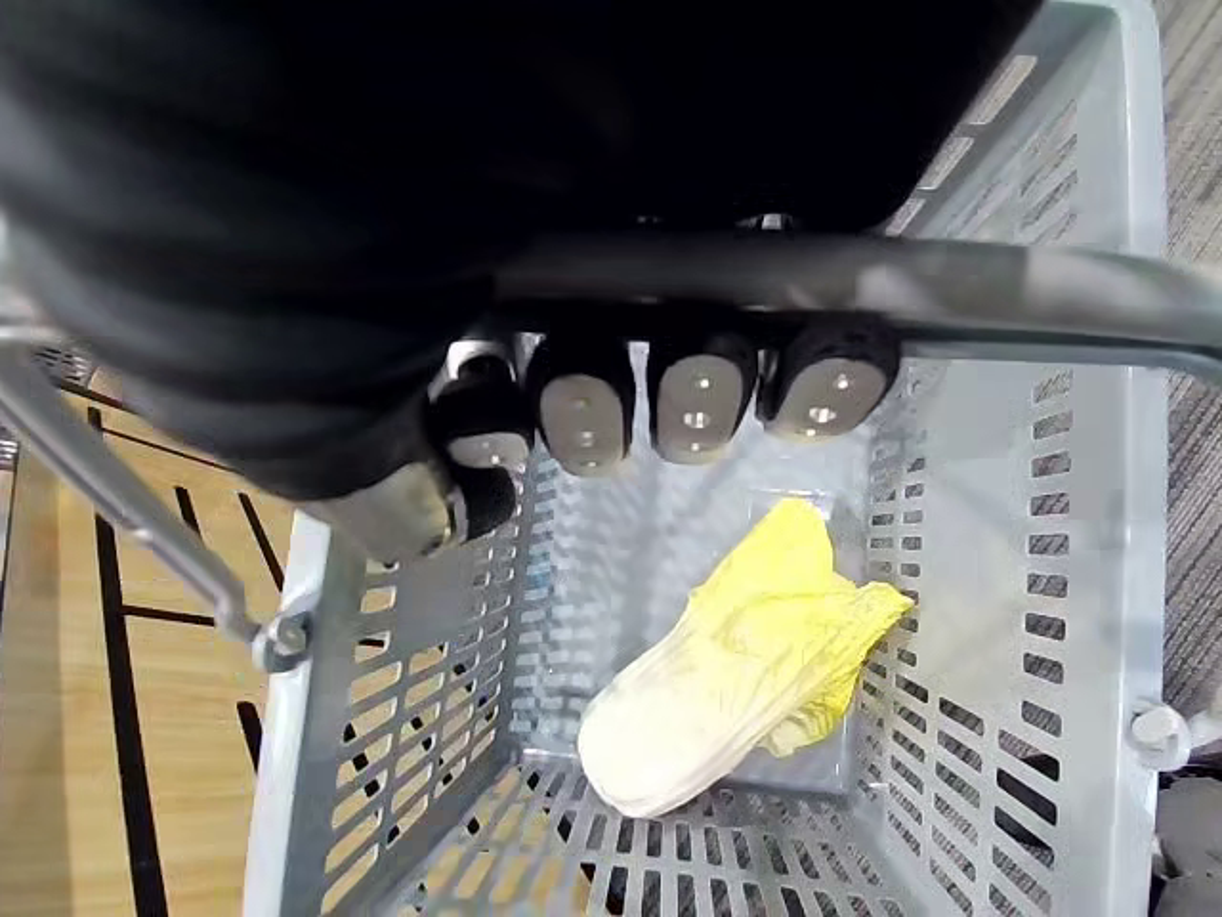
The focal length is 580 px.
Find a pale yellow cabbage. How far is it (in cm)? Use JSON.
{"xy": [736, 669], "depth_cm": 30.7}
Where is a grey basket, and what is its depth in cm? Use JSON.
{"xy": [1096, 499], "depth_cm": 16.5}
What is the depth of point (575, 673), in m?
0.331
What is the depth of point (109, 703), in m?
0.461
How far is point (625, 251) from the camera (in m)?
0.073
